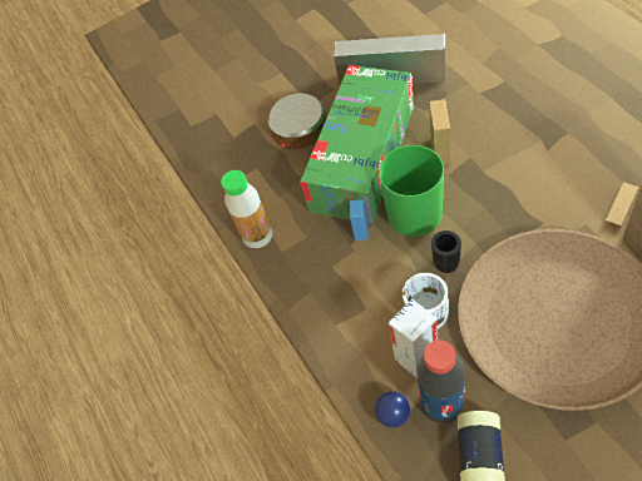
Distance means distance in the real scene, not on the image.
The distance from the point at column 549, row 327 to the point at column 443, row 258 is 14.7 centimetres.
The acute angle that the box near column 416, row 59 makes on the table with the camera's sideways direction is 4 deg.
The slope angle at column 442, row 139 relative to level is 90 deg.
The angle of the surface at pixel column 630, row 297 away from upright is 68 deg.
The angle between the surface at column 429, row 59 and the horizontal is 90 deg.
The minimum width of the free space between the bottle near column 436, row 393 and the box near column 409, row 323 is 1.5 centimetres.
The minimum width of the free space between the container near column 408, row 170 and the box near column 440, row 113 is 4.4 centimetres.
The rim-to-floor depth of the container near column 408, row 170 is 9.0 centimetres.
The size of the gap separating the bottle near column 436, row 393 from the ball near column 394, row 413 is 1.3 centimetres.
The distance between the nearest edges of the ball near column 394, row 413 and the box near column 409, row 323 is 3.1 centimetres.
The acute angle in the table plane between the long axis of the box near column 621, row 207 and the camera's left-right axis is 59 deg.
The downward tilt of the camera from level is 56 deg.
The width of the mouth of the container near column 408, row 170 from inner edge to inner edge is 7.6 centimetres.
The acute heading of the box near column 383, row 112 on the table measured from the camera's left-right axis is 71 deg.
